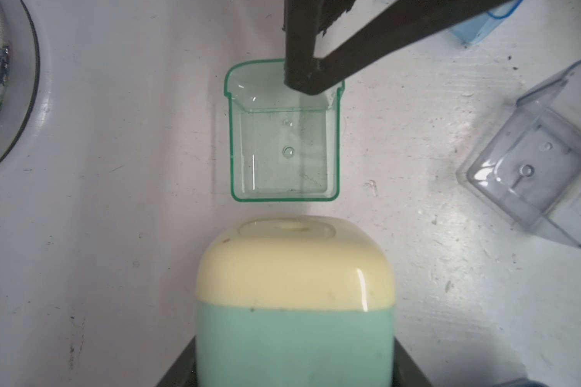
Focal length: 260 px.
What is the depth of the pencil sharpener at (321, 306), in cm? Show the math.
Actual span ≈ 5.4 cm
Endpoints: (197, 306), (393, 306)
Apparent span = 393 - 197 = 196 px
Depth = focal length × actual span / apparent span = 260 × 5.4 / 196 = 7.2 cm
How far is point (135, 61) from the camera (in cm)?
16.7
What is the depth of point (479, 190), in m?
0.139
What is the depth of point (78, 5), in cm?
17.4
